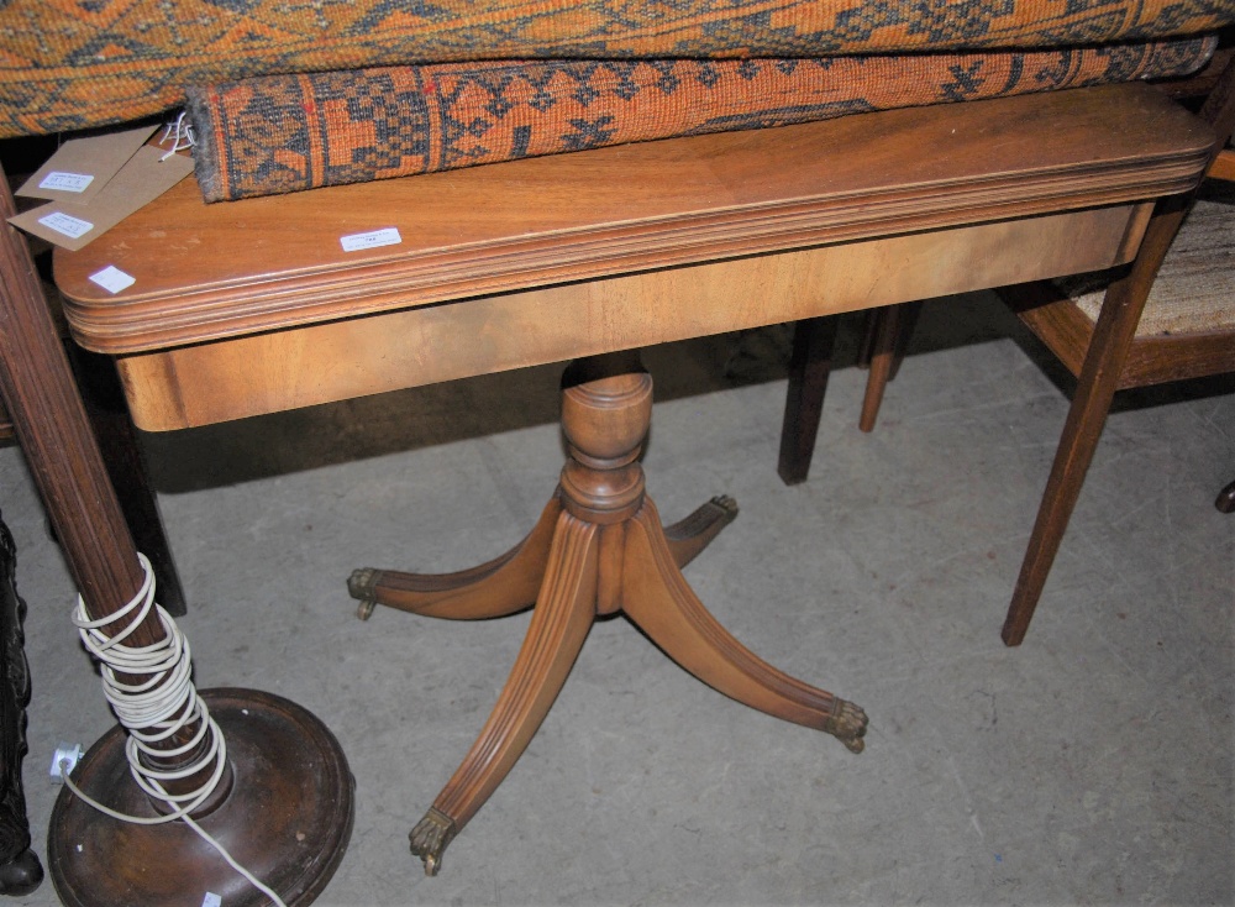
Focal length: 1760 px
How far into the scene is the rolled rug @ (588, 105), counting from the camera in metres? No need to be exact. I'd estimate 1.3 meters.
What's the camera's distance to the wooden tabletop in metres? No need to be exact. Roughly 1.2 meters from the viewpoint.
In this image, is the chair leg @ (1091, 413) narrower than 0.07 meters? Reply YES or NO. YES
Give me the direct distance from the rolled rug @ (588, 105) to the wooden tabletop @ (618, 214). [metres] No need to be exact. I'd say 0.1 meters.
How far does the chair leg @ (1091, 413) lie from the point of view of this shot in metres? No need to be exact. That's 1.8 meters.
